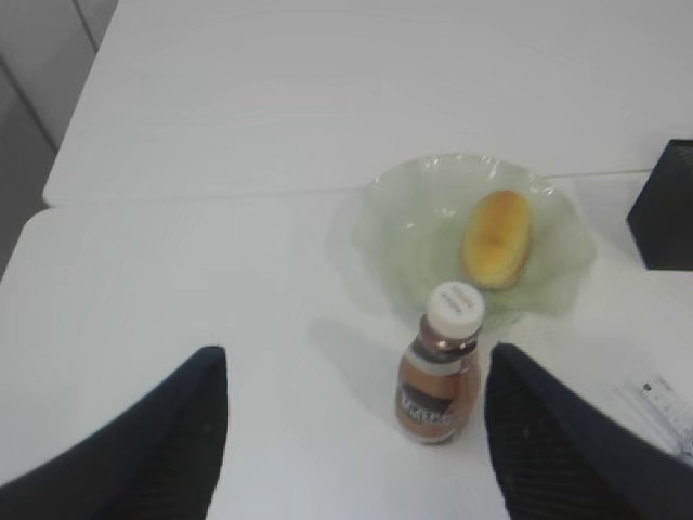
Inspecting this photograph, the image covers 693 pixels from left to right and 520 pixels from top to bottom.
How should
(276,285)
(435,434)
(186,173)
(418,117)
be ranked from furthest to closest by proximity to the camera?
(418,117)
(186,173)
(276,285)
(435,434)

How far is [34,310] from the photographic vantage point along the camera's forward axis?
0.503 meters

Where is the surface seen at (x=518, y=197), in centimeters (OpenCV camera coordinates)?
(16.2, -4.2, 50.6)

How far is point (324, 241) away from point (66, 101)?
88.0cm

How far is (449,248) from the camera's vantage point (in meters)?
0.544

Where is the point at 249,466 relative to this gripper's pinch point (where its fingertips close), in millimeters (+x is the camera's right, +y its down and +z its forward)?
(-77, 140, 290)

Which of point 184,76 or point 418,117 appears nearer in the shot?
point 418,117

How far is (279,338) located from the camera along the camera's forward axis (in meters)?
0.481

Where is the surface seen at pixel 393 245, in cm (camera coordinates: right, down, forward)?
(4.7, 0.3, 53.6)

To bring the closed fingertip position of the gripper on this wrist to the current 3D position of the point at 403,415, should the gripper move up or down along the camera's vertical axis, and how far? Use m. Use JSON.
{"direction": "down", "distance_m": 0.096}

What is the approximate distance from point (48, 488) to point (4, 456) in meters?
0.438

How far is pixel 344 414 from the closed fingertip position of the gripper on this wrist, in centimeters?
33.3

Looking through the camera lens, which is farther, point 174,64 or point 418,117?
point 174,64

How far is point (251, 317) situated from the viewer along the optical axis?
1.626ft

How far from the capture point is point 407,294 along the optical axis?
1.671 feet

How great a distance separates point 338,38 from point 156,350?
0.556 meters

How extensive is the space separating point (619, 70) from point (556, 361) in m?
0.493

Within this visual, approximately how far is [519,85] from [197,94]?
0.440 m

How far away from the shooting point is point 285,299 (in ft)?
1.669

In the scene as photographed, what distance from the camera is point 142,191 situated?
60.6cm

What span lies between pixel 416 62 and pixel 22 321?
591 millimetres

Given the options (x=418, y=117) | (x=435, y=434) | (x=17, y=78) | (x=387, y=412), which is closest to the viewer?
(x=435, y=434)

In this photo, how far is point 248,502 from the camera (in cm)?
39.4

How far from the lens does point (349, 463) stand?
410 millimetres

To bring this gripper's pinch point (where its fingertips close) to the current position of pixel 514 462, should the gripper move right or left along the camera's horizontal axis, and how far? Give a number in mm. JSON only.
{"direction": "right", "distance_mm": 30}

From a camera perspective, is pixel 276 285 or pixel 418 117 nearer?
pixel 276 285

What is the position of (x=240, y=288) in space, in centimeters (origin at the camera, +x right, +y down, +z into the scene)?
(-10.3, 4.5, 51.7)
